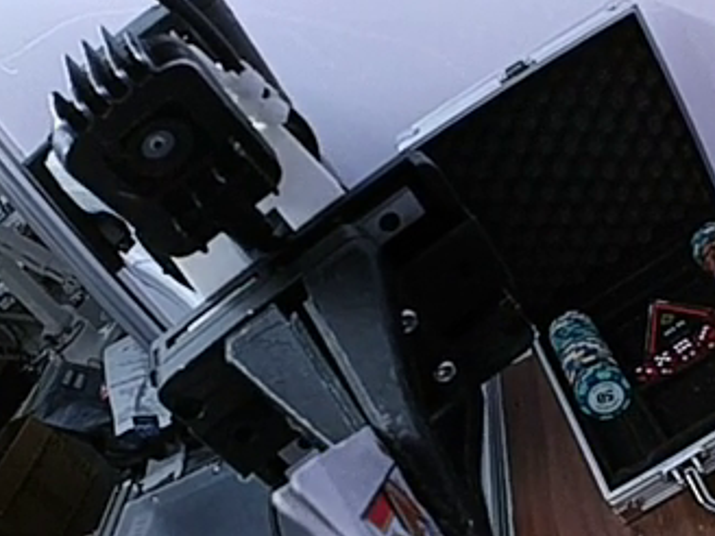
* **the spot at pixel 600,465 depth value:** 462 millimetres.
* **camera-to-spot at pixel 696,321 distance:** 525 millimetres.
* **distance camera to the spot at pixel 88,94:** 143 millimetres.
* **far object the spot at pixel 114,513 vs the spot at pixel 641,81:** The spot at pixel 114,513.
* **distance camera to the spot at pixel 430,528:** 133 millimetres.
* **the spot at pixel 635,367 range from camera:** 534 millimetres.
